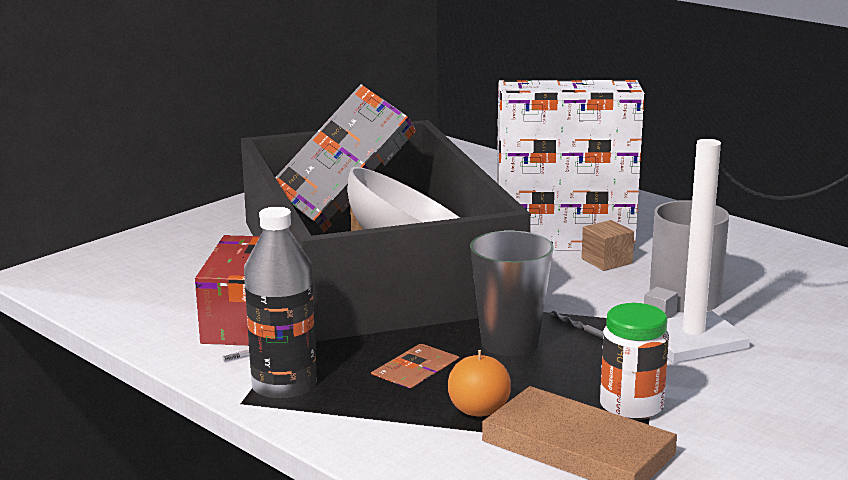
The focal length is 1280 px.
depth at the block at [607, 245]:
5.2 feet
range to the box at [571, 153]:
5.2 feet
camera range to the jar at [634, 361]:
4.0 feet
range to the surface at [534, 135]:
5.2 feet
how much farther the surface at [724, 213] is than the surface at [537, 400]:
0.8 feet
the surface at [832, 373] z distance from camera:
4.4 feet
